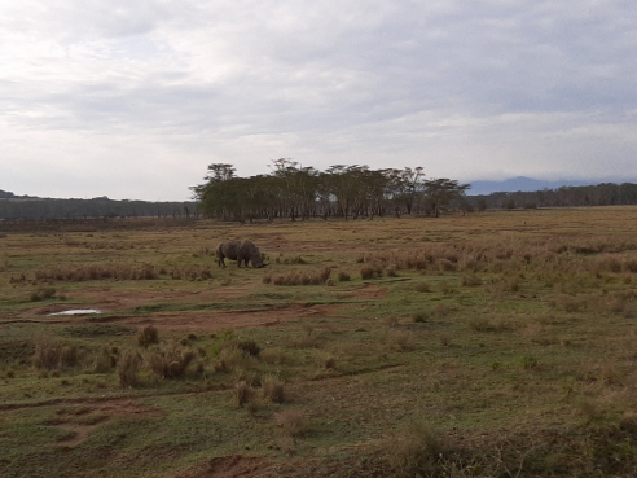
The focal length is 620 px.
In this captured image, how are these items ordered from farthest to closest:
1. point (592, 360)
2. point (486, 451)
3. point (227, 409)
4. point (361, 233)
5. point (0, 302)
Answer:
1. point (361, 233)
2. point (0, 302)
3. point (592, 360)
4. point (227, 409)
5. point (486, 451)

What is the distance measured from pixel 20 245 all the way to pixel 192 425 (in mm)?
41836

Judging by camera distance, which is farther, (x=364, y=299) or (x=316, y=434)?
(x=364, y=299)

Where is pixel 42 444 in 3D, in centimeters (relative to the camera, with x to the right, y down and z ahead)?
(-303, 226, 654)

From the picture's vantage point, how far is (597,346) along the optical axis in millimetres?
11043

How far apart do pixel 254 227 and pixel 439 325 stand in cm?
6323

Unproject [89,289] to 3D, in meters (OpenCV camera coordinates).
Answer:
(-7.43, 1.64, 19.53)

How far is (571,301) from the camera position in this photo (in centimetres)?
1518

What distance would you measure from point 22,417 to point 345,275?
15.0 m

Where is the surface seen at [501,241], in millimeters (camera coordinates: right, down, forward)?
(9934, 145, 35126)

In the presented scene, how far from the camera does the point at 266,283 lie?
21.0 metres

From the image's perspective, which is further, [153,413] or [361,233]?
[361,233]

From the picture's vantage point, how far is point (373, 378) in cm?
910

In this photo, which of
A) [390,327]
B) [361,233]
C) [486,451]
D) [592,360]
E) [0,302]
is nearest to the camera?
[486,451]

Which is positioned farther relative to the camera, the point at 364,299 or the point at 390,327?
the point at 364,299

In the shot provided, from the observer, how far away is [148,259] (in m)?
31.1

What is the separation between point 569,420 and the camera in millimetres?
7179

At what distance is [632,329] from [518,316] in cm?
231

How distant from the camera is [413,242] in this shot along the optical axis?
128ft

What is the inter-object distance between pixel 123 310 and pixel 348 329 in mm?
6012

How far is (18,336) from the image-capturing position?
11505 mm

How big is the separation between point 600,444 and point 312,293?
11757mm

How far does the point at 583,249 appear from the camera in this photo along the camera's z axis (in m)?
30.0
